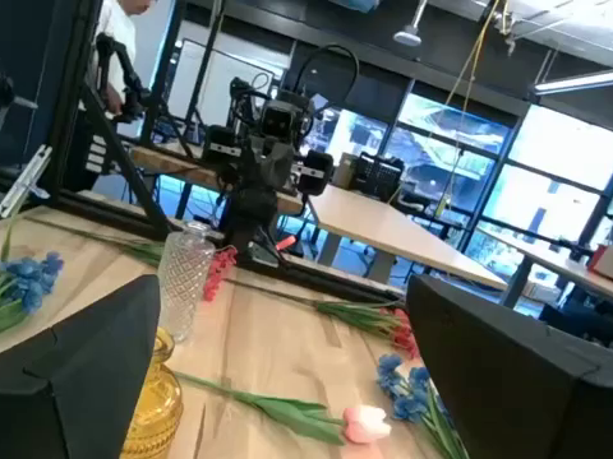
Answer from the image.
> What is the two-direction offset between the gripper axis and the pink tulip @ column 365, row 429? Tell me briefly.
Just 9.6cm to the right and 26.1cm down.
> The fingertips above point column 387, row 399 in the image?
Yes.
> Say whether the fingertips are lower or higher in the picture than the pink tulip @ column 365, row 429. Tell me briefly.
The fingertips are higher in the picture.
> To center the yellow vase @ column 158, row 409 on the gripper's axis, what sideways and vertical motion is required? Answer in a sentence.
The gripper should go 6.2cm to the left and 11.8cm down.
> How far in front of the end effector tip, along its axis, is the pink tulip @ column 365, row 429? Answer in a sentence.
The pink tulip @ column 365, row 429 is 20.2cm ahead.
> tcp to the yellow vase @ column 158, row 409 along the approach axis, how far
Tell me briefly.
Roughly 8.0cm ahead of the tips.
